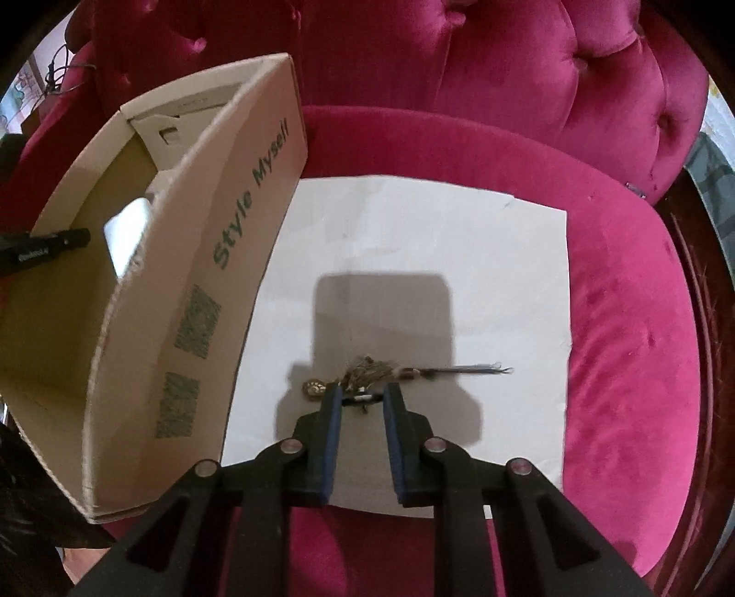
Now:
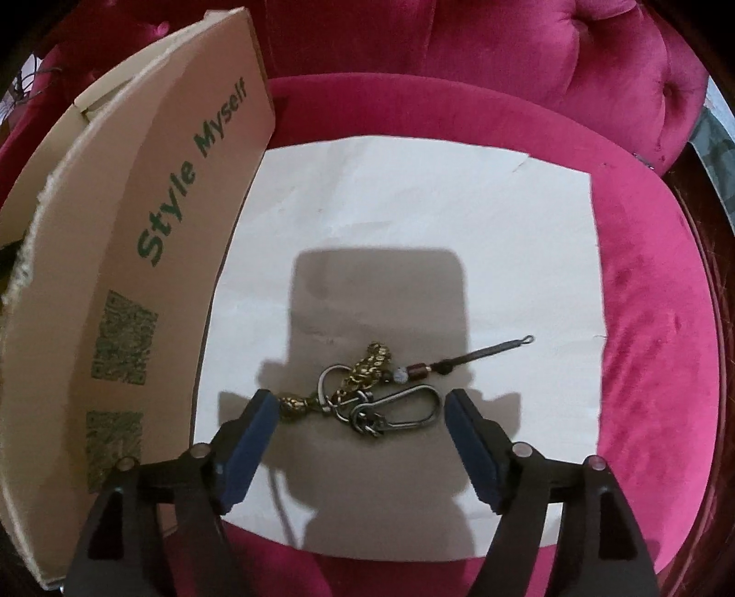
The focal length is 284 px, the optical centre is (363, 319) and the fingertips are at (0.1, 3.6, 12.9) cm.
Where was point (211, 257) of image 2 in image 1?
[257, 265]
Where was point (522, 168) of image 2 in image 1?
[508, 207]
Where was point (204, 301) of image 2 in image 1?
[250, 298]
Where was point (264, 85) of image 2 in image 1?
[301, 123]
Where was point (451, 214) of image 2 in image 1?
[447, 245]
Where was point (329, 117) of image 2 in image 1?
[353, 152]
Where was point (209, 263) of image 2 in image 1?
[256, 270]
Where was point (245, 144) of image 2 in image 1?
[285, 173]
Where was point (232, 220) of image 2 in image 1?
[274, 236]
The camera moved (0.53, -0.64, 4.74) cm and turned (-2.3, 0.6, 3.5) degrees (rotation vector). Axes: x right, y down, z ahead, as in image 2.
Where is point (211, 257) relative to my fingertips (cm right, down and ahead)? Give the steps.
Match in image 1: (257, 265)
Lens distortion: too large to triangulate
Depth ≈ 13.9 cm
Right of the camera ≈ -8.4 cm
Down from the camera ≈ -3.5 cm
From the fingertips = (right, down, depth) − fingertips = (-8.4, -3.5, 13.9) − (0.1, 3.6, 12.9) = (-8.5, -7.1, 1.0) cm
Between the fingers? no
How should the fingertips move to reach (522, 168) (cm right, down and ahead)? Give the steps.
Match in image 1: (508, 207)
Lens distortion: too large to triangulate
Depth ≈ 16.5 cm
Right of the camera ≈ 11.8 cm
Down from the camera ≈ -11.3 cm
From the fingertips = (right, down, depth) − fingertips = (11.8, -11.3, 16.5) − (0.1, 3.6, 12.9) = (11.7, -14.9, 3.6) cm
Between the fingers? no
